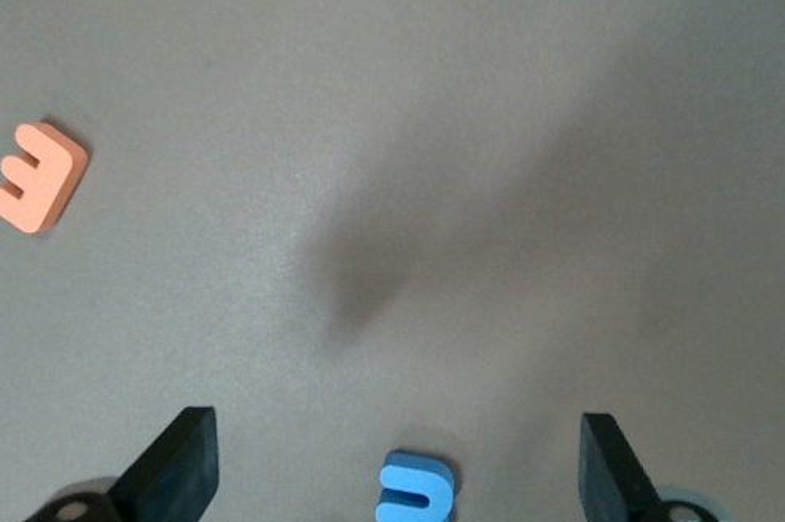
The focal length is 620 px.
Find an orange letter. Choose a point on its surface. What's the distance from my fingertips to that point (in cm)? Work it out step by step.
Where the fingertips would meet: at (399, 442), depth ≈ 16.4 cm
Orange letter: at (45, 174), depth ≈ 18.7 cm
Ahead = object depth - fingertip depth = 18.7 - 16.4 = 2.3 cm
Right of the fingertips ≈ -11.0 cm
Down from the fingertips ≈ -7.3 cm
Straight-line distance = √(ahead² + right² + down²) = √(2.3² + (-11.0)² + (-7.3)²) = 13.4 cm
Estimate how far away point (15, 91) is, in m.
0.191
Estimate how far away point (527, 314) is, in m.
0.188
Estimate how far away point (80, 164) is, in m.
0.190
